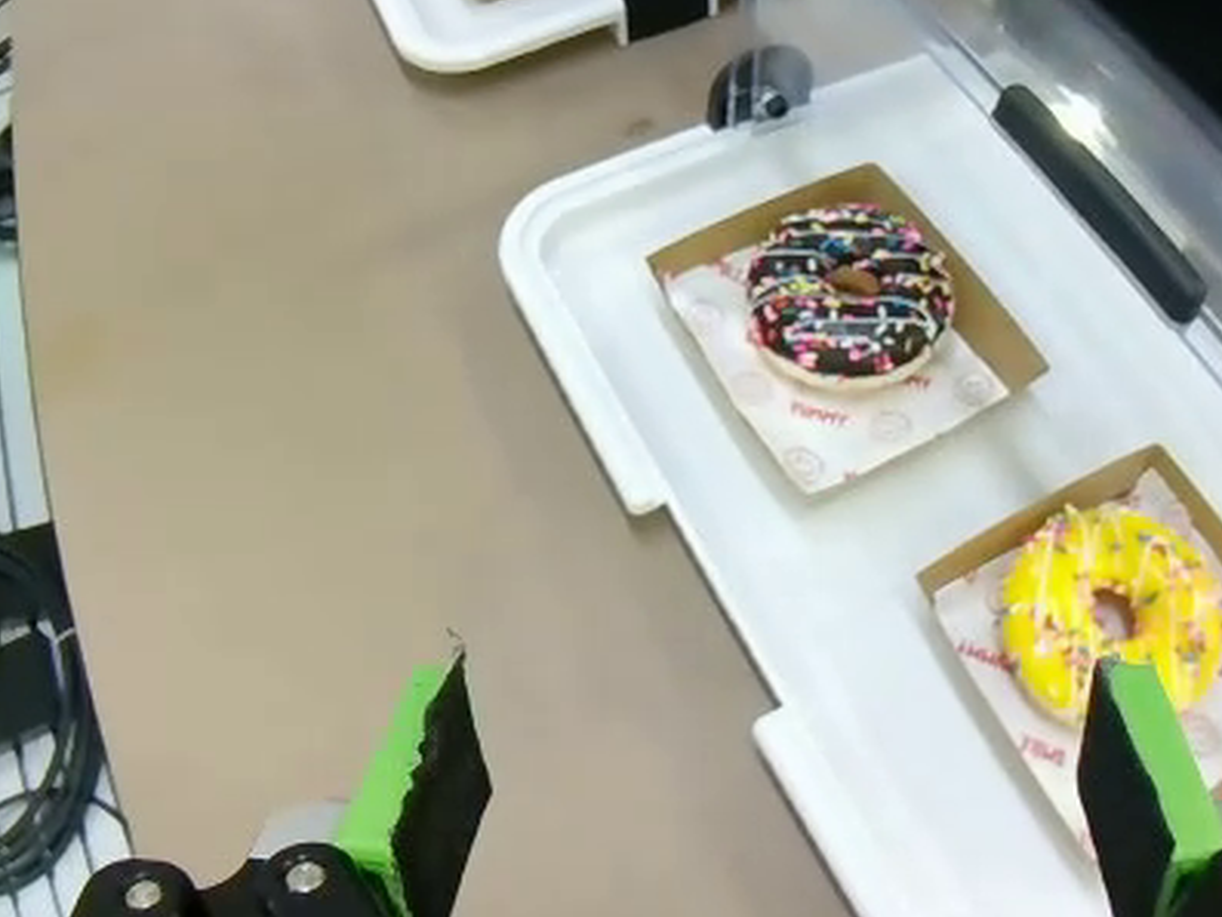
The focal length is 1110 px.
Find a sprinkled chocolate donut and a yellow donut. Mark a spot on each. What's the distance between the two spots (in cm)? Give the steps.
Sprinkled chocolate donut: pixel (851, 293), depth ≈ 48.9 cm
Yellow donut: pixel (1109, 555), depth ≈ 42.7 cm
Offset in the image plane ≈ 14.7 cm
Depth offset = 48.9 - 42.7 = 6.2 cm
Distance = √(offset in the image plane² + depth offset²) = √(14.7² + 6.2²) = 16.0 cm
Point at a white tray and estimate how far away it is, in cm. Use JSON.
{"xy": [958, 872], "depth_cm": 38.9}
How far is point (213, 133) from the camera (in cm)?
58.6
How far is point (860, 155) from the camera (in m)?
0.572
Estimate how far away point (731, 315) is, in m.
0.510
